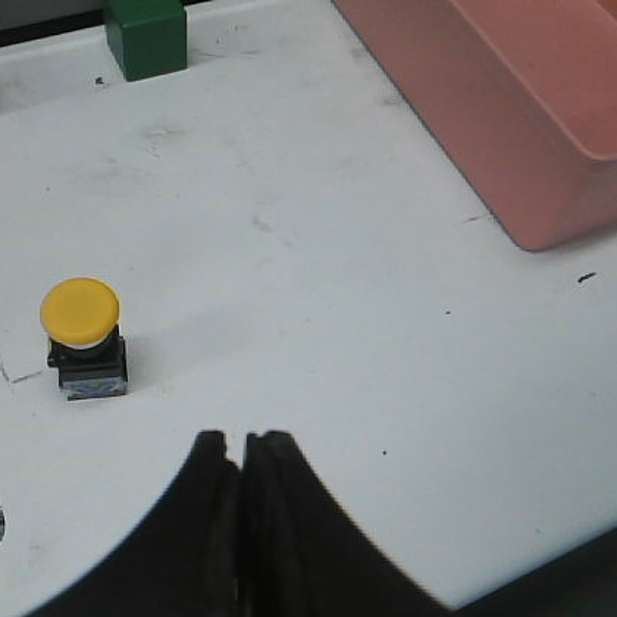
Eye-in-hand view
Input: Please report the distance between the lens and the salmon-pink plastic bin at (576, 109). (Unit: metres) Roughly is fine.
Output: roughly 0.55 m
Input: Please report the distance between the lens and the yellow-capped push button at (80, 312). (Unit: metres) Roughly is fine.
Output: roughly 0.35 m
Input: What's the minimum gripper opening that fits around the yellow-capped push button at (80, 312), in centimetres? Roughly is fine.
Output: roughly 4 cm
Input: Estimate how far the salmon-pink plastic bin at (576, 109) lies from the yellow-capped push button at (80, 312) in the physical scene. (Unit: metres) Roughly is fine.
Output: roughly 0.42 m
